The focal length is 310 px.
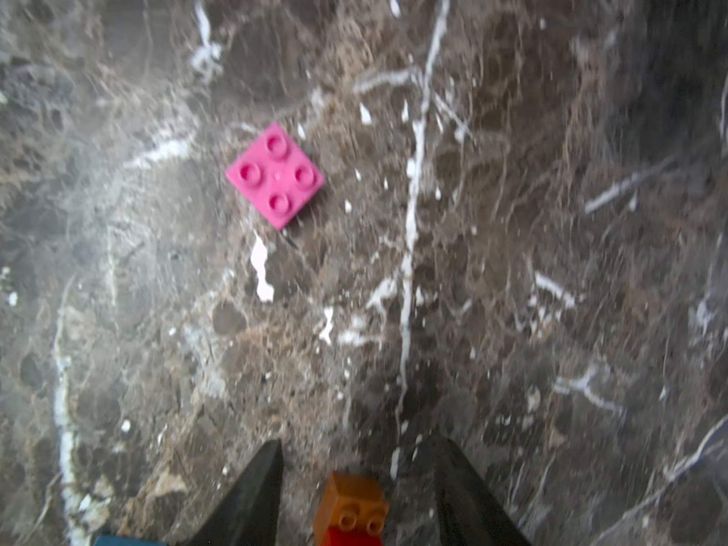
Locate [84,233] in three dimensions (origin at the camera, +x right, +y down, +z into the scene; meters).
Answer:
(-0.127, -0.017, 0.134)

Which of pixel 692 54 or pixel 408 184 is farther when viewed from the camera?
pixel 692 54

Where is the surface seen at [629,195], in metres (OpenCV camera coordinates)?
(0.182, -0.049, 0.218)

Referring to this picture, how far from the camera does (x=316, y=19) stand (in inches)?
6.06

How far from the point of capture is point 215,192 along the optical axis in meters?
0.147

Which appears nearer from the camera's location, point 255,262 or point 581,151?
point 255,262

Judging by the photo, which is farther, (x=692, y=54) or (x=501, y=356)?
(x=692, y=54)

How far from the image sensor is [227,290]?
0.152m

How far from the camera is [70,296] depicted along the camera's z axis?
0.134 meters

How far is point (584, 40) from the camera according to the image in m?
0.197

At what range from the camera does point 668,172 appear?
0.227 meters

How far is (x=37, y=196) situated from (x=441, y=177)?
0.194 meters

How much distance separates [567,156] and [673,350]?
17.2cm

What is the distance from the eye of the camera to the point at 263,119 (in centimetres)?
15.1

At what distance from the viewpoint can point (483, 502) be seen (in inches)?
2.61

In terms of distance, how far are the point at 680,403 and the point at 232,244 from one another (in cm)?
35.2

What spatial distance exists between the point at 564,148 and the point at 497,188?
0.179 ft

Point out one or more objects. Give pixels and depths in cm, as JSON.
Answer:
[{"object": "glossy orange brick", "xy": [353, 501], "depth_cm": 16.1}, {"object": "studded pink brick", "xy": [276, 174], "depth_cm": 13.6}]
